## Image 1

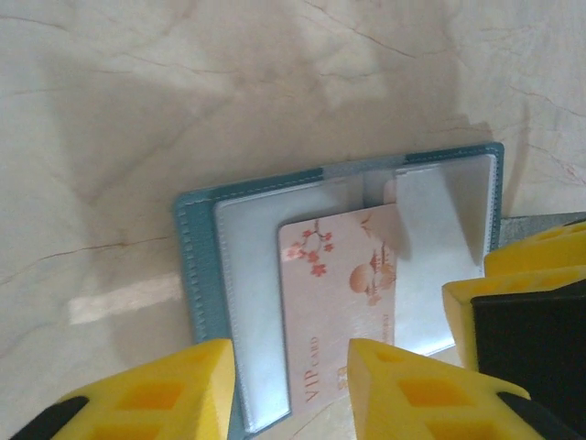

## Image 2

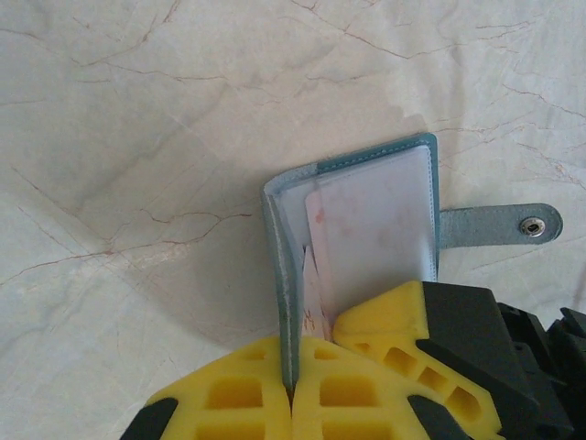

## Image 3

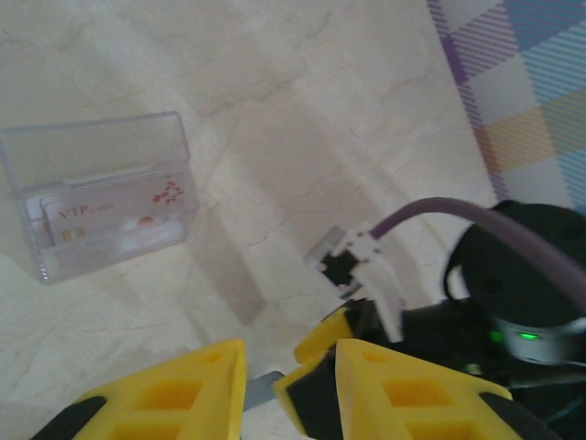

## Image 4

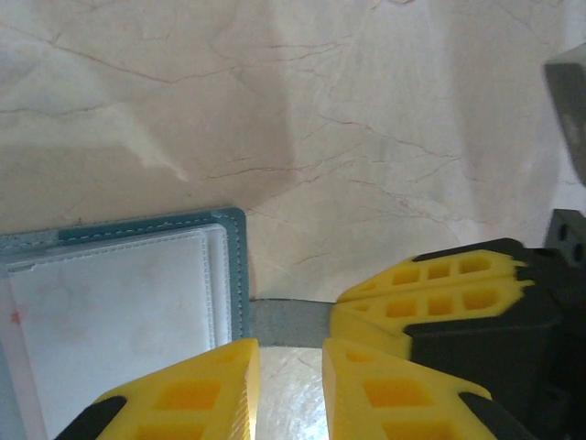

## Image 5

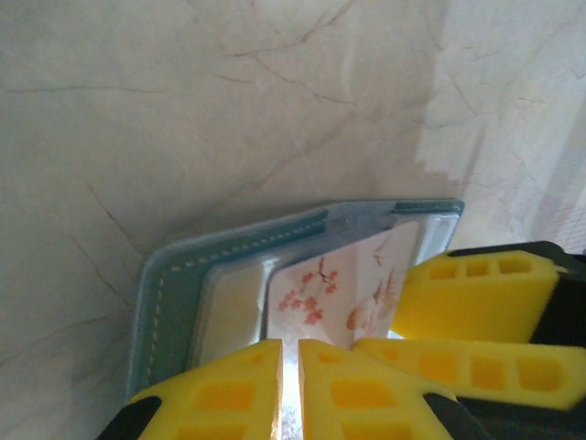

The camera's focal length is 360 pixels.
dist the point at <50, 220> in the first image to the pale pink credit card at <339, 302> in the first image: 107 millimeters
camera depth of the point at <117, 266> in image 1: 125 millimeters
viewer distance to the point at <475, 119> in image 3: 655 millimeters
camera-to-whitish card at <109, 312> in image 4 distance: 106 millimeters
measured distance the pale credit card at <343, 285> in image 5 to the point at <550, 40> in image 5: 148 millimeters
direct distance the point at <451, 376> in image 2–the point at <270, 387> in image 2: 80 millimeters
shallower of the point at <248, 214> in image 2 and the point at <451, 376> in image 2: the point at <451, 376> in image 2
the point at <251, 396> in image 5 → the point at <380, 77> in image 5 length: 87 millimeters
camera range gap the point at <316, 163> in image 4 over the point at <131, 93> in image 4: 44 millimeters
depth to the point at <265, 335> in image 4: 152 millimeters
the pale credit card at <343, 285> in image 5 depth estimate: 106 millimeters
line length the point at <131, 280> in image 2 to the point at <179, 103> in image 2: 65 millimeters
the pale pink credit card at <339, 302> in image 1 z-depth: 146 millimeters
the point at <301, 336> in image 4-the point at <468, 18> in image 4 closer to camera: the point at <301, 336> in image 4
